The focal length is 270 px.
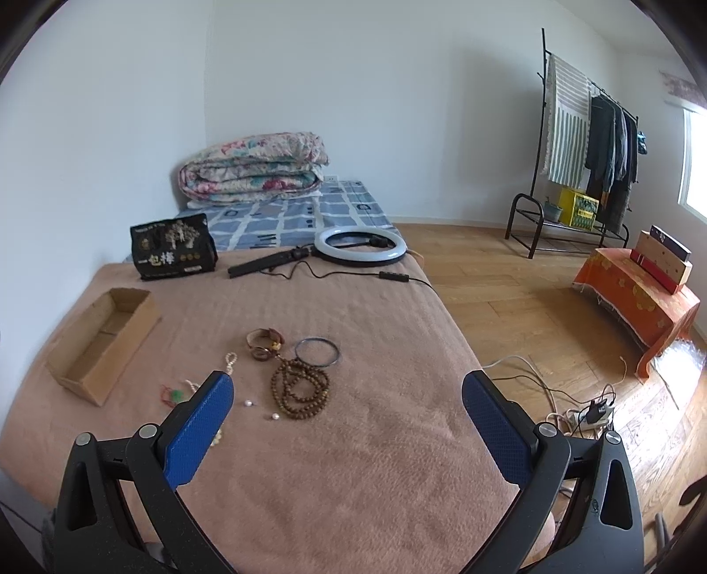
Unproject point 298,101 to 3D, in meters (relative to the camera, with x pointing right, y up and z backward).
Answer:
(-0.300, 1.164, -1.331)

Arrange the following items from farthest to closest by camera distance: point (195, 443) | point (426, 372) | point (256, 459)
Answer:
1. point (426, 372)
2. point (256, 459)
3. point (195, 443)

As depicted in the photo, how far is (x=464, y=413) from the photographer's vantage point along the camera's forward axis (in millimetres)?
322

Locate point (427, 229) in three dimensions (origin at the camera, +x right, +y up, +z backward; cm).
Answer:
(54.2, 43.8, -177.9)

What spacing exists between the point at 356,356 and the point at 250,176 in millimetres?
1097

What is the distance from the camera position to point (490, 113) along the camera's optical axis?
55.70 inches

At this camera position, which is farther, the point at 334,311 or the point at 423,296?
the point at 423,296

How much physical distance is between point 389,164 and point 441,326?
1461 mm

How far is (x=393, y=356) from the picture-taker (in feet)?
1.36

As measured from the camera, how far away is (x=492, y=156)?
1.60 meters

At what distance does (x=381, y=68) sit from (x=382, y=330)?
1.66 m

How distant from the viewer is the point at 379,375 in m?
0.38

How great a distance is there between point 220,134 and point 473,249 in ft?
5.75

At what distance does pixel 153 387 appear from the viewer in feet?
1.09

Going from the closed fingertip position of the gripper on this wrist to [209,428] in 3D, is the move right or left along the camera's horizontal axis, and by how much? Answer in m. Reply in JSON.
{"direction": "left", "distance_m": 0.052}

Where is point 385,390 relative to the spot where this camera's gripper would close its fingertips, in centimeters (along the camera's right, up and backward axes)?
(5.2, -9.9, -23.4)

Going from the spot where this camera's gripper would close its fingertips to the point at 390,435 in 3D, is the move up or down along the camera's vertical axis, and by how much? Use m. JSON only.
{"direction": "down", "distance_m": 0.139}

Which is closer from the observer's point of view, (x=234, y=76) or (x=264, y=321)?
(x=264, y=321)

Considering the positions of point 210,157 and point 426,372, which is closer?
point 426,372

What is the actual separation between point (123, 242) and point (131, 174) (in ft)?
0.89

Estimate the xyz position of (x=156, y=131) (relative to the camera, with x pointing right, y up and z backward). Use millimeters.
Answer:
(-857, 725, -828)

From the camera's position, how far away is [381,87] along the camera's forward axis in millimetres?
1326

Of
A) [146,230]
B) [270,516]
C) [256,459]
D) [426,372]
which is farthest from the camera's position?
[146,230]

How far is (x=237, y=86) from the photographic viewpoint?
47.46 inches

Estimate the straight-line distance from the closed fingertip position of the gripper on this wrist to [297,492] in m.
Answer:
0.22

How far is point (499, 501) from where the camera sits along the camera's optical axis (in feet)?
0.69

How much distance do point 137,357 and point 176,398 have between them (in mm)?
144
